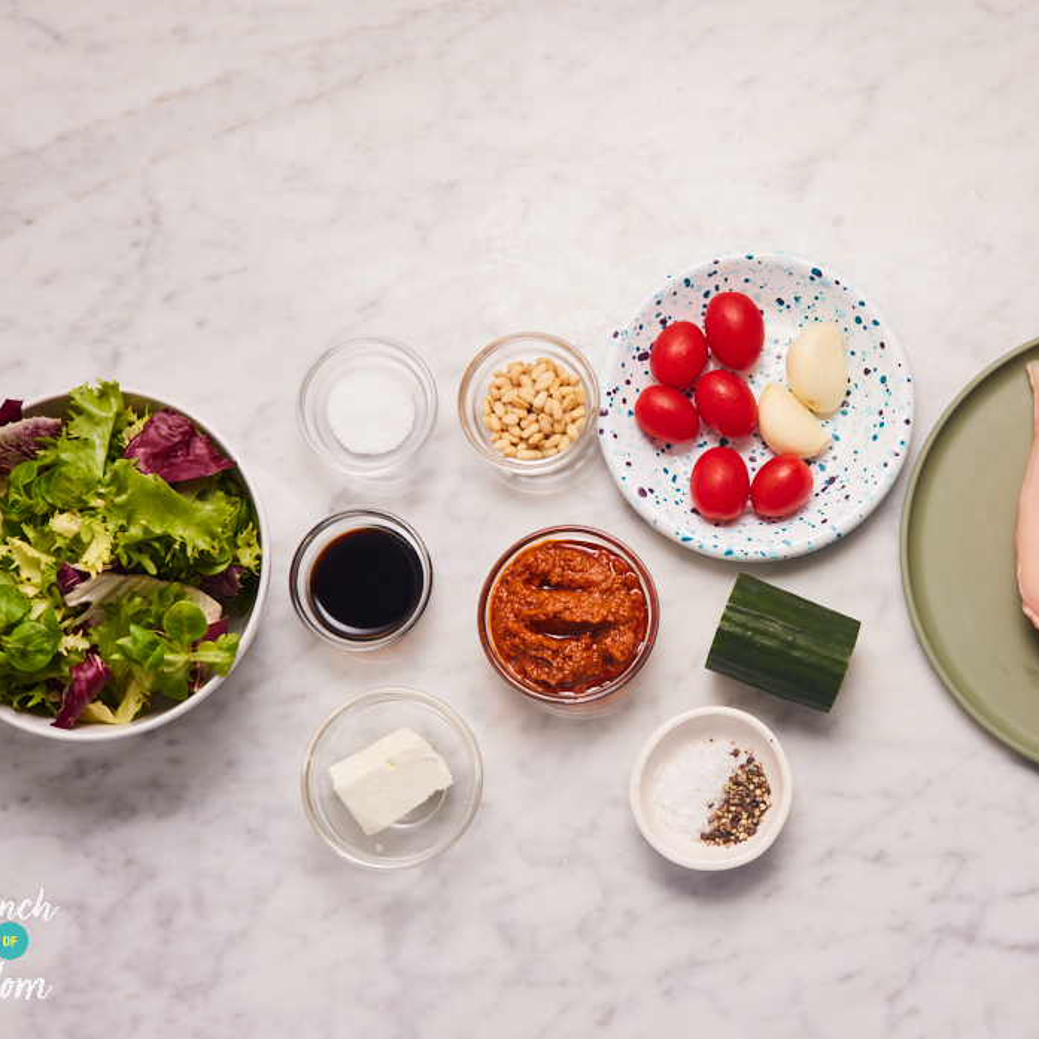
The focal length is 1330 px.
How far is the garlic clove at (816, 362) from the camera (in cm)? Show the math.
Edges: (811, 324), (821, 414)
Real span ≈ 5.0 cm
Span in pixels = √((821 - 811)² + (414 - 324)²) = 91 px
Distance = focal length · real span / span in pixels = 1330 · 5.0 / 91 = 73.1 cm
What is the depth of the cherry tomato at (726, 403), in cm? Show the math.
Edges: (725, 369), (725, 436)
Real span ≈ 3.7 cm
Span in pixels = 436 - 369 = 67 px
Distance = focal length · real span / span in pixels = 1330 · 3.7 / 67 = 73.4 cm
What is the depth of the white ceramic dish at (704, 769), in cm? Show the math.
Edges: (710, 706), (710, 870)
Real span ≈ 8.8 cm
Span in pixels = 870 - 706 = 164 px
Distance = focal length · real span / span in pixels = 1330 · 8.8 / 164 = 71.4 cm
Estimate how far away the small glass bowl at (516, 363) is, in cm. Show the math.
Edges: (529, 332), (529, 492)
Real span ≈ 9.0 cm
Span in pixels = 492 - 332 = 160 px
Distance = focal length · real span / span in pixels = 1330 · 9.0 / 160 = 74.8 cm
